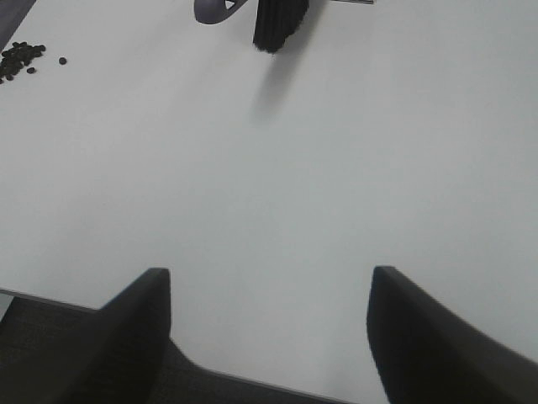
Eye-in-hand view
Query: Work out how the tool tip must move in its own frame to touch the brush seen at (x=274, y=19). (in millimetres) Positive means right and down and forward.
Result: 15, -79, 427
